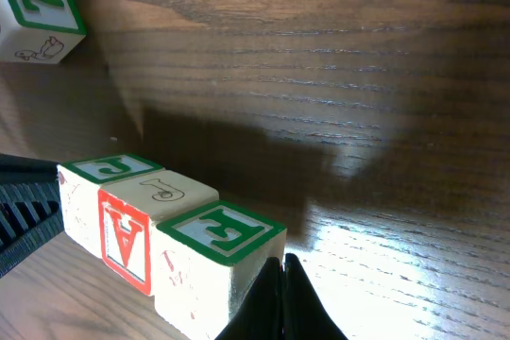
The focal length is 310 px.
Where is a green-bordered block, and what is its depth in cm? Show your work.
Location: (88, 175)
Opposite edges: (66, 230), (120, 154)
Span in the image = √((120 − 66)² + (230 − 154)²) = 93 px
True span ≈ 3.7 cm
Depth = focal length × true span ÷ span in the image = 310 × 3.7 ÷ 93 = 12.3 cm
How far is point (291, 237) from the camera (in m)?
0.122
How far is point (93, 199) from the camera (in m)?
0.108
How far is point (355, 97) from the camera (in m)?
0.100
